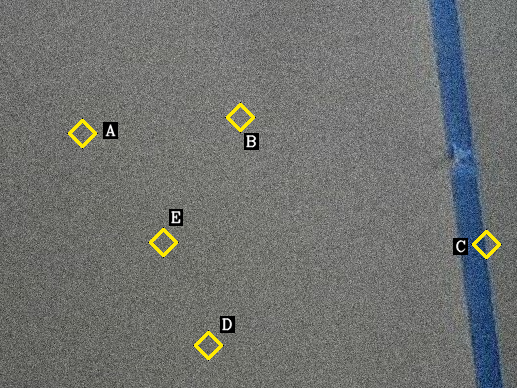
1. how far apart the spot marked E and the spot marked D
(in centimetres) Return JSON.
{"answer_cm": 4.4}
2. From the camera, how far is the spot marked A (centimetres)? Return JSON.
{"answer_cm": 36.6}
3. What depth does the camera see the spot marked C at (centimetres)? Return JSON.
{"answer_cm": 34.6}
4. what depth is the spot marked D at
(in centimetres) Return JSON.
{"answer_cm": 36.3}
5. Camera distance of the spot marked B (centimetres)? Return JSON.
{"answer_cm": 35.7}
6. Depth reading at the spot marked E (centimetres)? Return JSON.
{"answer_cm": 36.4}
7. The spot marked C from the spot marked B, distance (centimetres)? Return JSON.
{"answer_cm": 10.6}
